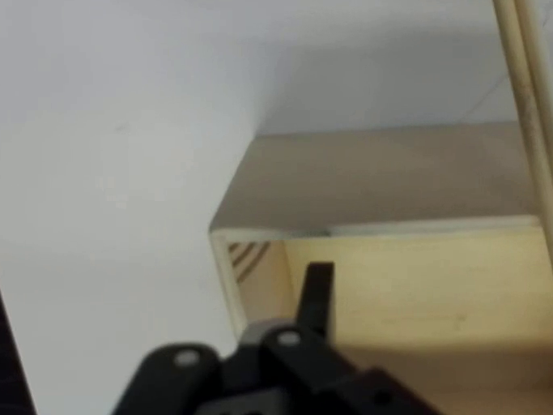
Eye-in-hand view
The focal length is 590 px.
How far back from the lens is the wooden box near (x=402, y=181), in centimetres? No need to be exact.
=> 16
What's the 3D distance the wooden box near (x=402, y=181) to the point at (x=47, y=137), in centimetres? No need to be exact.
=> 12
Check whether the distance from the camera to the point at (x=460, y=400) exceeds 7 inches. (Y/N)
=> Y
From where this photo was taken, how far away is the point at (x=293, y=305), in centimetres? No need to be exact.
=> 22
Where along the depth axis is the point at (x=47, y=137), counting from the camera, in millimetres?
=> 211
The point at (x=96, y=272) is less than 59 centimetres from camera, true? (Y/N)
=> Y
